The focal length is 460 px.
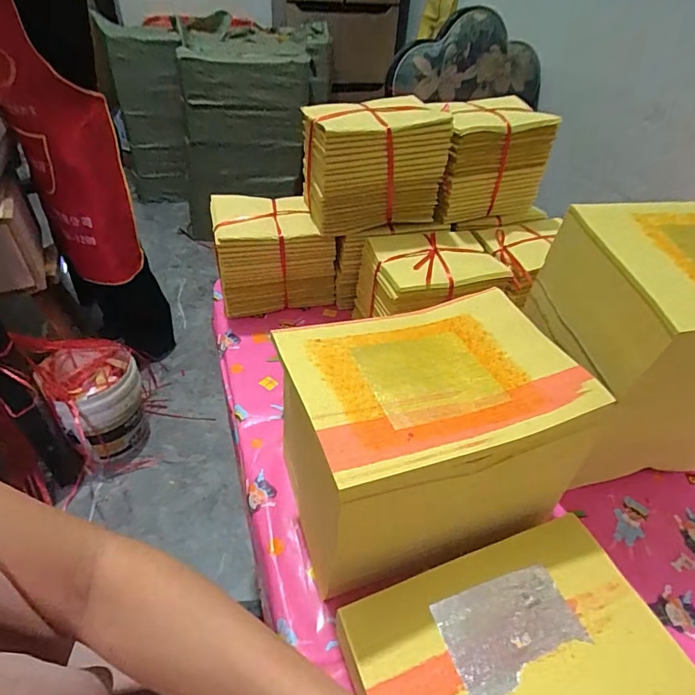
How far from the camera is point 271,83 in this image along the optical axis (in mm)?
1820

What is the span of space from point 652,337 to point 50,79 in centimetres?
132.9

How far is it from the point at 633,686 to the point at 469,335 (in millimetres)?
279

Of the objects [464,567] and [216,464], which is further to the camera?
[216,464]

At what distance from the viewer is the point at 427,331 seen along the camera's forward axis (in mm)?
422

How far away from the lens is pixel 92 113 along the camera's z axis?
112.3cm

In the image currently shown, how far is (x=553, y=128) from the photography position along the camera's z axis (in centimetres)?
60.8

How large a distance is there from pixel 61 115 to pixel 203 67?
1.002m

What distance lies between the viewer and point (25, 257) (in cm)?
115.5

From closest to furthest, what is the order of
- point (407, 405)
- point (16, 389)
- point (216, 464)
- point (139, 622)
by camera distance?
point (139, 622) → point (407, 405) → point (16, 389) → point (216, 464)

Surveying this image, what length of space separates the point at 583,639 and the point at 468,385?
0.206 m

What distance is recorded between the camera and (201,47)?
193.0 centimetres

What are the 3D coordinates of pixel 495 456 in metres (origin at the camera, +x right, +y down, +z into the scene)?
(0.110, 0.081, 0.343)

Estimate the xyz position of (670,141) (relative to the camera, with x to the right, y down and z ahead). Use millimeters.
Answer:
(814, -519, 1164)

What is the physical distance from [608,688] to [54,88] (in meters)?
1.437

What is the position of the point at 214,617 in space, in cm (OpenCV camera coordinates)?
(-7.8, 15.8, 27.0)

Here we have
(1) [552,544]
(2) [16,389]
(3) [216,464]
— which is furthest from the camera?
(3) [216,464]

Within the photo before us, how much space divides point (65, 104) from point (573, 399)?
1.289 m

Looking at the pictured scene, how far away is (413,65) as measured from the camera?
108.1 cm

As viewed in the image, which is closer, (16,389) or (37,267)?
(16,389)

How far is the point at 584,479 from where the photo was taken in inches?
19.18

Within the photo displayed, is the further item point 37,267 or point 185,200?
point 185,200

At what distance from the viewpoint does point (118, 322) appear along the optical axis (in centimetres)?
162.3
